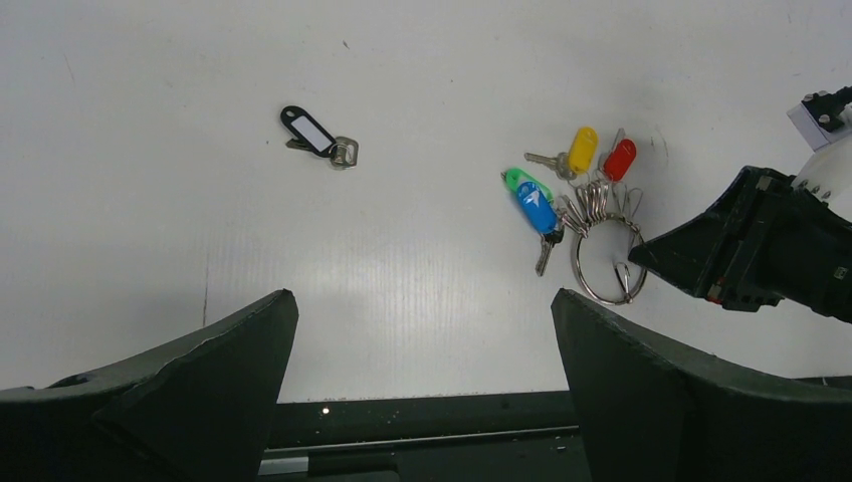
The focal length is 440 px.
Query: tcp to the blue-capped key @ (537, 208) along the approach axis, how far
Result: roughly 177 millimeters
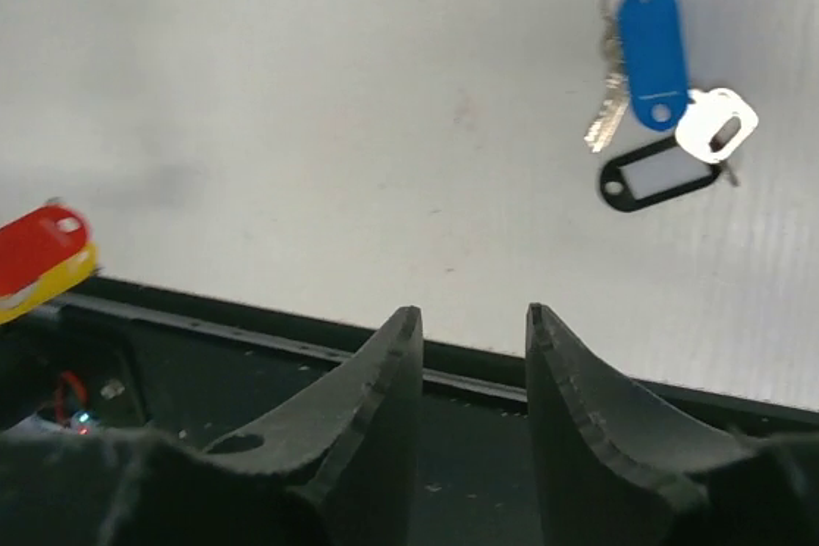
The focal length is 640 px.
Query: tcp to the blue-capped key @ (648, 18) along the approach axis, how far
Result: roughly 107 millimeters
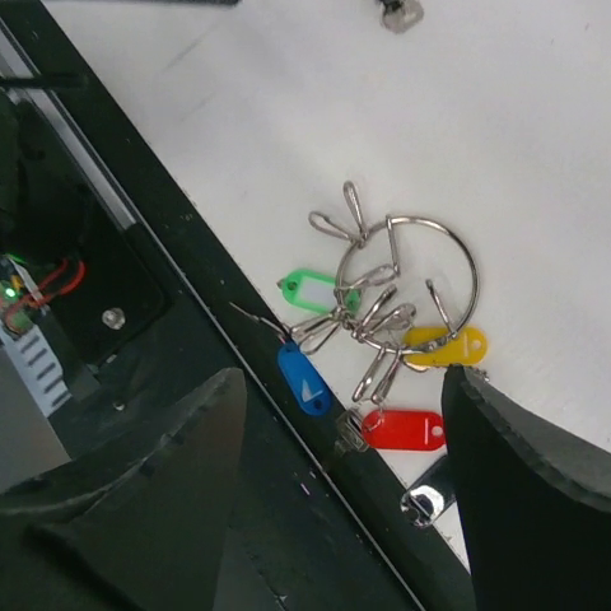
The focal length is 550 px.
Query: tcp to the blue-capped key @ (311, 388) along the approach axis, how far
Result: roughly 93 millimeters
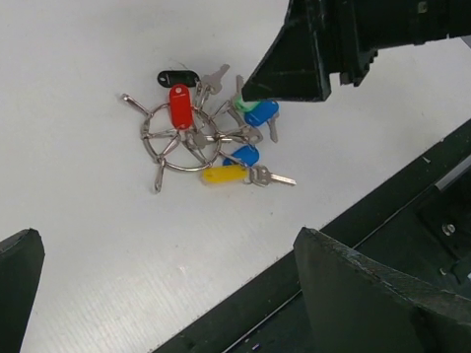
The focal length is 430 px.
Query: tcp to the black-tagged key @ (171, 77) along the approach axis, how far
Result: roughly 316 millimeters
